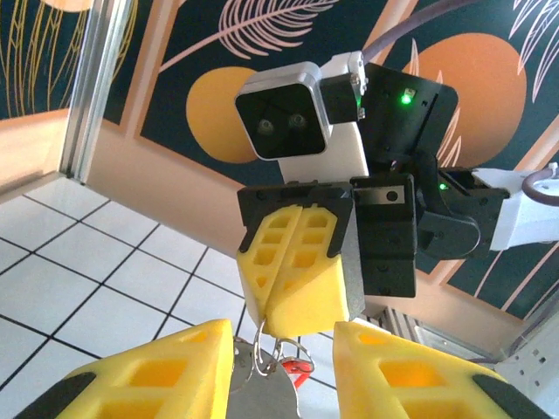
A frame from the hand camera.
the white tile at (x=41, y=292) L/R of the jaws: Left.
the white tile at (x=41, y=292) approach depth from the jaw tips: 10.2in.
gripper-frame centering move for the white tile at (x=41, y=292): Left: 11.5in; down: 8.0in.
